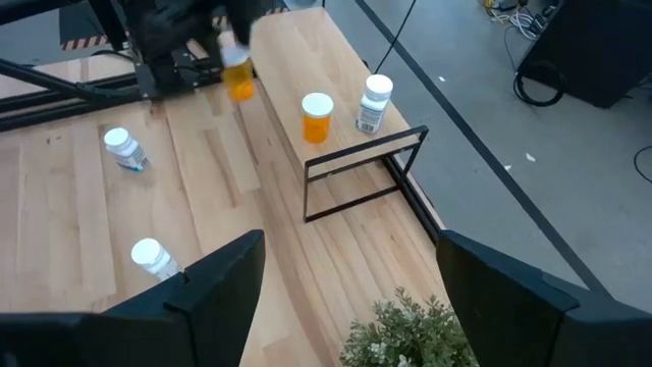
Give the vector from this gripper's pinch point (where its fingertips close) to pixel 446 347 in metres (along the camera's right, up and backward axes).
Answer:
(0.116, -0.147, -0.227)

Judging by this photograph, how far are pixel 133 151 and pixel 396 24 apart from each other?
7.599 ft

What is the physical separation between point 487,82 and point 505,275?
2.439 metres

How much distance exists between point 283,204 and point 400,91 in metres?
1.646

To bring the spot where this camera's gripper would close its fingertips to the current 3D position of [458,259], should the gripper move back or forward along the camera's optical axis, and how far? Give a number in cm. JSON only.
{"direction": "back", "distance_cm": 1.7}

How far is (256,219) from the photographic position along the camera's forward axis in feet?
1.982

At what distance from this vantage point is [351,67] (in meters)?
0.621

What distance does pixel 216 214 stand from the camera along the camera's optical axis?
604 mm

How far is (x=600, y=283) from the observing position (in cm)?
149.0

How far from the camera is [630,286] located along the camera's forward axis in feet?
4.907

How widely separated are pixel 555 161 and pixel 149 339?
224.9 centimetres

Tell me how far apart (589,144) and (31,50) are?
339.7 cm

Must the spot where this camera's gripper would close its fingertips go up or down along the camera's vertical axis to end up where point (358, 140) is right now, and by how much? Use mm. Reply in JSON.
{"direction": "up", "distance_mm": 90}

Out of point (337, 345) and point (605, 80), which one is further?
point (605, 80)

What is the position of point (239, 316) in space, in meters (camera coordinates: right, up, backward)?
(-0.021, -0.033, -0.083)

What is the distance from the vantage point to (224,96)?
0.758 metres

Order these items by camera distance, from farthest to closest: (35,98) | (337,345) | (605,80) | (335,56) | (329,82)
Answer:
(605,80), (35,98), (335,56), (329,82), (337,345)

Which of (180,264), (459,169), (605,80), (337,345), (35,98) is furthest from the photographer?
(605,80)

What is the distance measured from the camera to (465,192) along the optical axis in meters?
1.693

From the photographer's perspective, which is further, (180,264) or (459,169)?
(459,169)

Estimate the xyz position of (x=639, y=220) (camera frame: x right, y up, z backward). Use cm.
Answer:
(162.3, -18.1, -168.5)

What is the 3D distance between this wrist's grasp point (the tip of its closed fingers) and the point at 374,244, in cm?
50.3

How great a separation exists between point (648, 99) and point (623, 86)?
0.450m

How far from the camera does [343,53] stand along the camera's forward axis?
2.110 feet

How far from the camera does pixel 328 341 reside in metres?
0.508

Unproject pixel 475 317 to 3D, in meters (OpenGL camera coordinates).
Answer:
(0.039, -0.034, -0.085)
